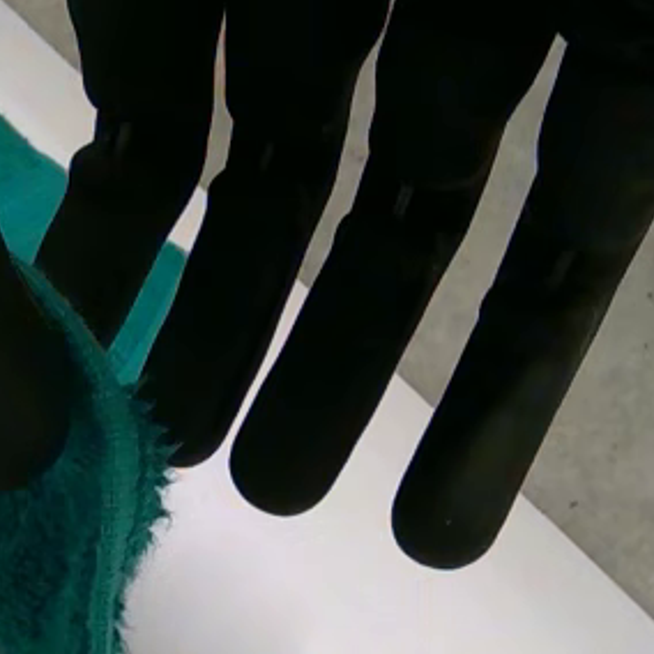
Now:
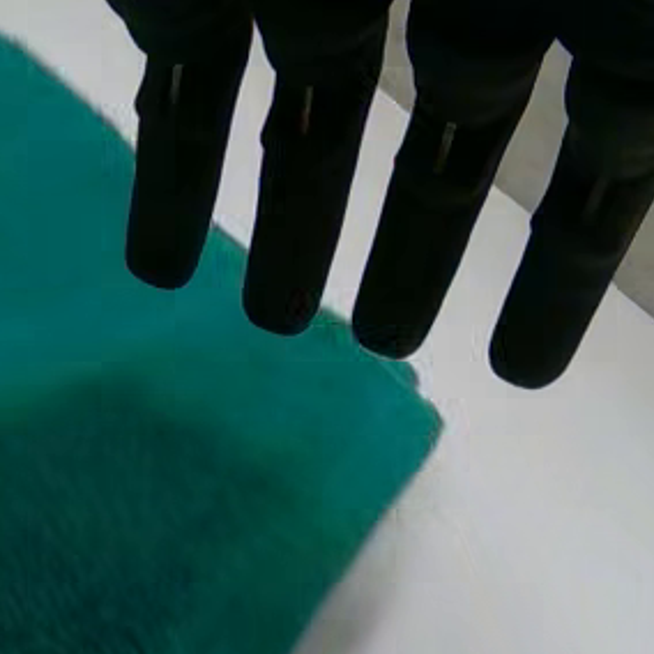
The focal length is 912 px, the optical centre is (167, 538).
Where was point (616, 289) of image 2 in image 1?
[601, 572]
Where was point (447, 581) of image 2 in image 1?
out of view
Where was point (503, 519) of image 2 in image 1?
out of view
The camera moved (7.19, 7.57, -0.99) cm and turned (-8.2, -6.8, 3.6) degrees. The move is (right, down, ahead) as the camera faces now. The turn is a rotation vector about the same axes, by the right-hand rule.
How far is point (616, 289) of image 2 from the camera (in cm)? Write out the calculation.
Same point in image 1: (601, 572)
Lens distortion: small
Without the rotation = (601, 572) rotated by (8.2, 6.8, -3.6) degrees = (744, 406)
Shift in x = 744 − 616 = 128 px
Pixels from centre = 744 − 167 = 577 px
Depth = (focal length × move right − pixels from centre × move ahead) / shift = (912 × 7.19 − 577 × (-0.99)) / 128 = (6557.28 − (-571.23)) / 128 = 7128.51 / 128 = 55.7 cm
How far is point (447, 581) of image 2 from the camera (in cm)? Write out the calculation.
Same point in image 1: out of view, so can't triangulate
Estimated depth ≈ 24.9 cm
